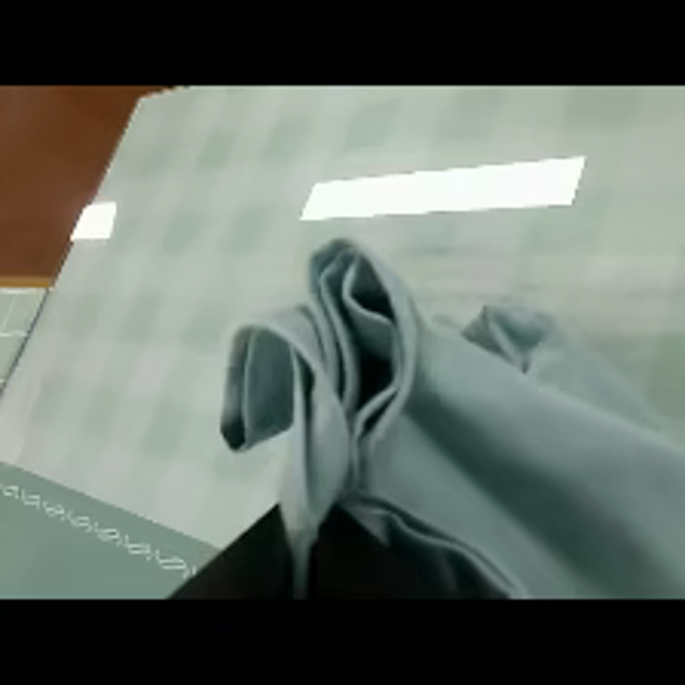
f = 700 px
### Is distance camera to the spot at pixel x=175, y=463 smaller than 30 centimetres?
No.

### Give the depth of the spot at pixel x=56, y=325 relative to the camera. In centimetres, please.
Its depth is about 61.3 centimetres.

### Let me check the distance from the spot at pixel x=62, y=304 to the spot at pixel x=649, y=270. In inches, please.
About 18.9 inches apart.

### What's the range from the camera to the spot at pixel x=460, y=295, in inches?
Roughly 14.3 inches.

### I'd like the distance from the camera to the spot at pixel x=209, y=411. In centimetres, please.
About 44.5 centimetres from the camera.

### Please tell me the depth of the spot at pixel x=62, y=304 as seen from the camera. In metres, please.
I'd estimate 0.623 metres.

